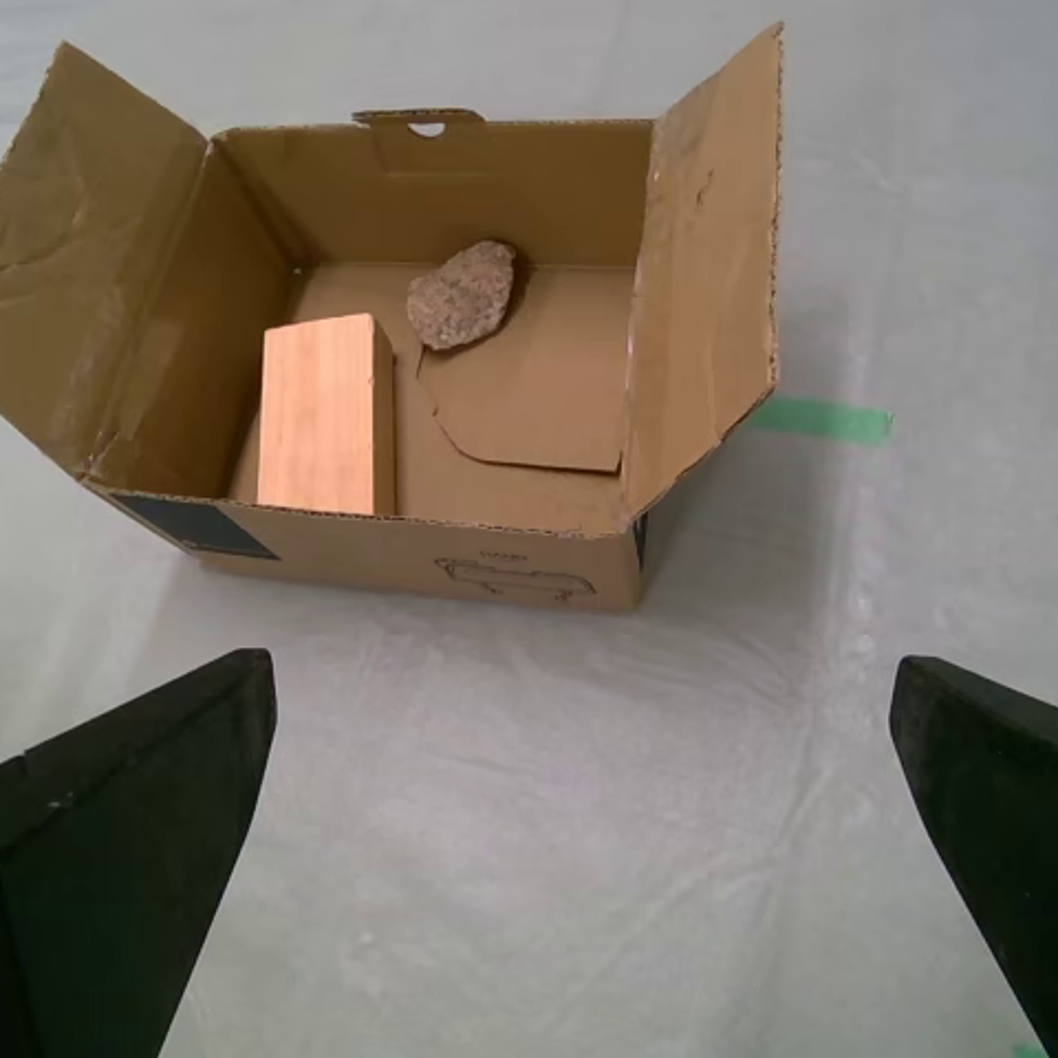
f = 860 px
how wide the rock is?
6.0 centimetres.
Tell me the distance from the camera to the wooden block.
42.3 centimetres.
